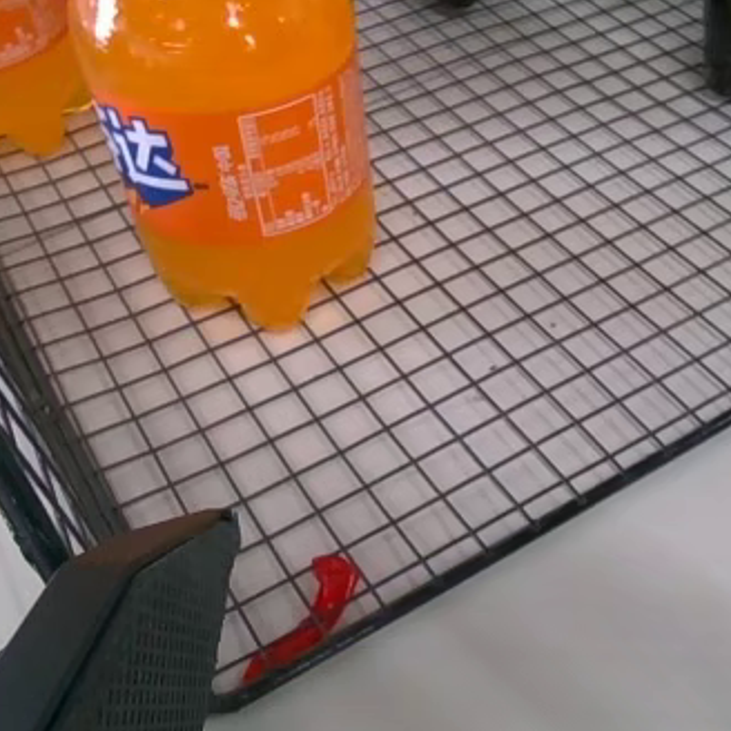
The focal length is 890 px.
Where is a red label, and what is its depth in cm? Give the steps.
Position in the image: (237, 177)
Endpoints: (122, 173), (365, 141)
Size in pixels = sqrt((365 - 122)^2 + (173 - 141)^2) = 245 px
Actual size ≈ 5.7 cm
Distance = focal length * actual size / size in pixels = 890 * 5.7 / 245 = 20.7 cm
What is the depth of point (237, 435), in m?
0.218
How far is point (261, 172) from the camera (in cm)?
19.8
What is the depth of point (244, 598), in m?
0.190
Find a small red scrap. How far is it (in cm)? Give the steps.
Position in the image: (335, 573)
Endpoints: (276, 670), (347, 559)
Size in pixels = sqrt((347 - 276)^2 + (670 - 559)^2) = 132 px
Actual size ≈ 2.8 cm
Distance = focal length * actual size / size in pixels = 890 * 2.8 / 132 = 18.9 cm
